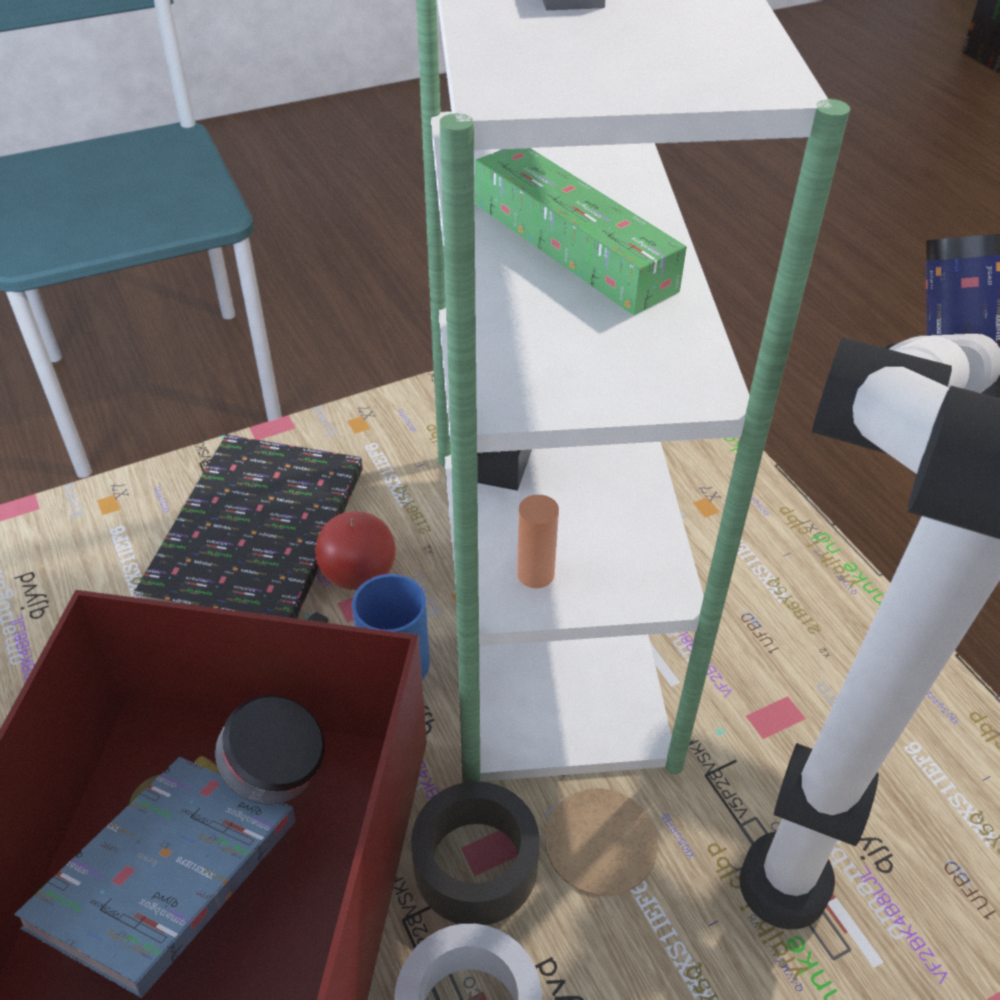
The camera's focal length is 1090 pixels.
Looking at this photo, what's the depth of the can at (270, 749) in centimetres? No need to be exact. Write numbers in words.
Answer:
Eighty-nine centimetres
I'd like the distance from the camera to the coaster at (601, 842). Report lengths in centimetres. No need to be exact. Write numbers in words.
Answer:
Ninety-six centimetres
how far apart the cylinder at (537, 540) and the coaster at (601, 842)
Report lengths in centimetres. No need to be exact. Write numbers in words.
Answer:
Thirty-one centimetres
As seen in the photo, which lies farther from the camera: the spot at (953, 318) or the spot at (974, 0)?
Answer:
The spot at (974, 0)
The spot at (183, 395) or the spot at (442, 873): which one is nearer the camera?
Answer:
The spot at (442, 873)
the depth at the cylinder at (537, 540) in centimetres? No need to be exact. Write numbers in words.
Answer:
Eighty-three centimetres
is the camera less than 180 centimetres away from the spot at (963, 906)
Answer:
Yes
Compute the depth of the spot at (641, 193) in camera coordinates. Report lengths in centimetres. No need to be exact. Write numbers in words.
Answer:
Eighty-eight centimetres
